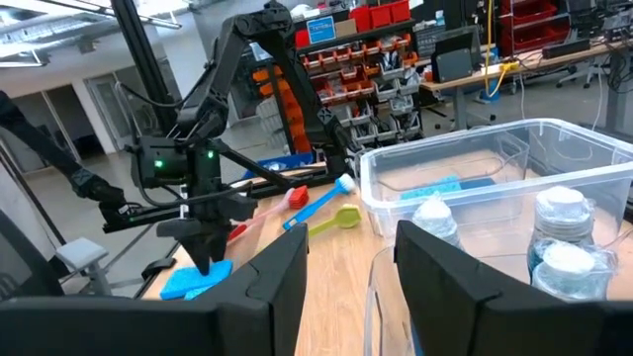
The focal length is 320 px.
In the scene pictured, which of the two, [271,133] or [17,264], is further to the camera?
[271,133]

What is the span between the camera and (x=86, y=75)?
4.757m

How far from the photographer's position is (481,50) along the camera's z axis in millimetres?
2260

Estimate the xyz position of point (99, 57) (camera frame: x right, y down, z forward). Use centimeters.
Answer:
(-326.0, -181.2, 472.2)

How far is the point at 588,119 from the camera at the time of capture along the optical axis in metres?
2.802

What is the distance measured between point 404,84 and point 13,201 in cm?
272.6

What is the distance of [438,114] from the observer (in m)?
3.614

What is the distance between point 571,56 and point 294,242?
270.9cm

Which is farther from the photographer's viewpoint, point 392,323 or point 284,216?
point 284,216

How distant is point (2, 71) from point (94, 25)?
141.2 centimetres

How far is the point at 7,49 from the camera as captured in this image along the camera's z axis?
430.6cm

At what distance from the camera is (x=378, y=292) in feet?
1.358

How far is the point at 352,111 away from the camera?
246.7 centimetres

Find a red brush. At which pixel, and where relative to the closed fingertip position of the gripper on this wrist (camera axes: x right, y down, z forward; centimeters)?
(299, 197), offset (-5.1, 2.1, 59.0)

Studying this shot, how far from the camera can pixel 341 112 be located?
8.058ft

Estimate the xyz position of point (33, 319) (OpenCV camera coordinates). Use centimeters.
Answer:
(-3.1, 1.5, 3.5)

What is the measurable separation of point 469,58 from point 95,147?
548.3 cm
